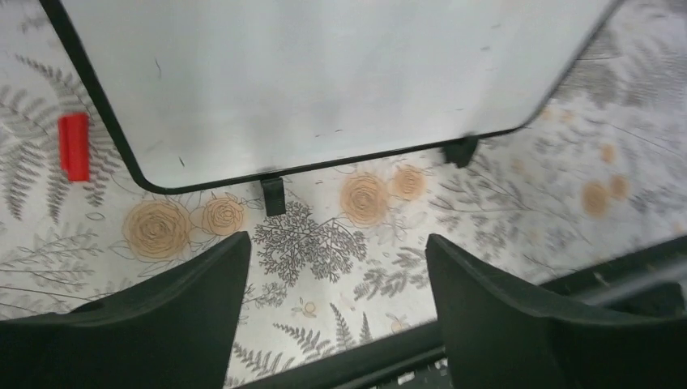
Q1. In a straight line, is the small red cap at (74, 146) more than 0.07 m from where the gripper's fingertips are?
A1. Yes.

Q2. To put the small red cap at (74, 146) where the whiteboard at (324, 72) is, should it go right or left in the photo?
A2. Right.

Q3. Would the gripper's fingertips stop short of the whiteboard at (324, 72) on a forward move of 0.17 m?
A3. No.

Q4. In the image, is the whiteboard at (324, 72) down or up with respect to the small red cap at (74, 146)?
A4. Up.

